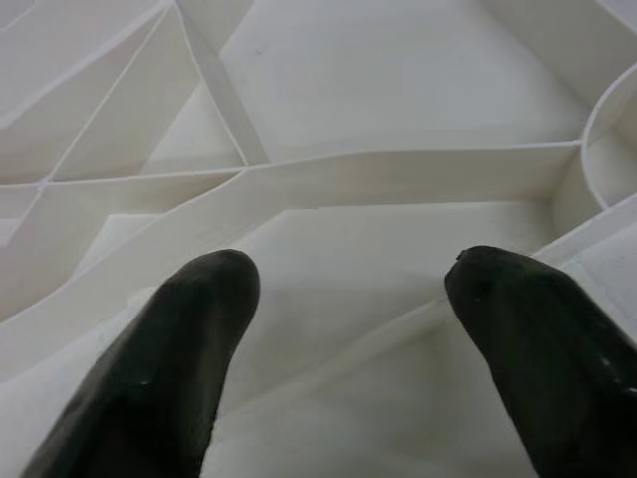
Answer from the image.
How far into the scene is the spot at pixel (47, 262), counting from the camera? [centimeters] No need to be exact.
about 17 centimeters
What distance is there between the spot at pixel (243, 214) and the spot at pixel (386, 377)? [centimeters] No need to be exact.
about 8 centimeters
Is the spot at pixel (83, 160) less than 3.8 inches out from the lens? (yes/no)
no
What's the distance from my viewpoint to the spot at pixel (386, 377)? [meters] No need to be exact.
about 0.11 meters
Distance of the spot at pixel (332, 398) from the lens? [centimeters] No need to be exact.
about 11 centimeters
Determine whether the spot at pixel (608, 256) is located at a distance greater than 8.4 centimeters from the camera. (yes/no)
yes
